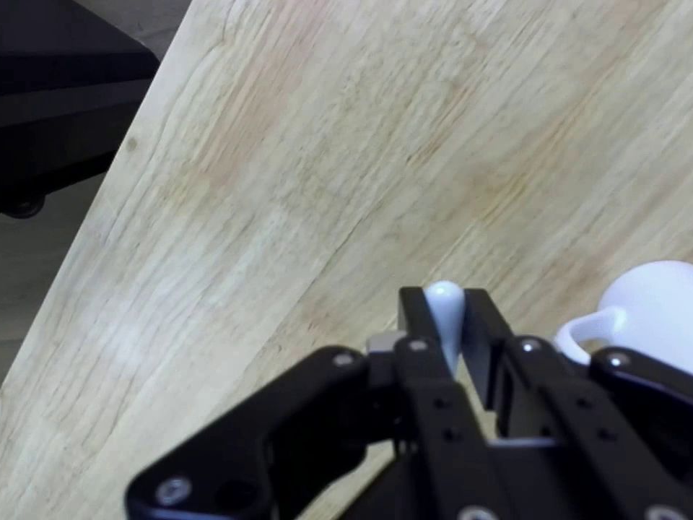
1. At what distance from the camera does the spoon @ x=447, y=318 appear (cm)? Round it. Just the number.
16
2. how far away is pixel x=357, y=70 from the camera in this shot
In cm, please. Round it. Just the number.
28
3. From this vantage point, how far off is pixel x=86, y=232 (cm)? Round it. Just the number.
34
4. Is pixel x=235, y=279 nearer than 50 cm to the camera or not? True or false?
true
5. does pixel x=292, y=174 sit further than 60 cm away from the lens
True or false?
false
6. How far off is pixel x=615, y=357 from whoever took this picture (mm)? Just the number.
119
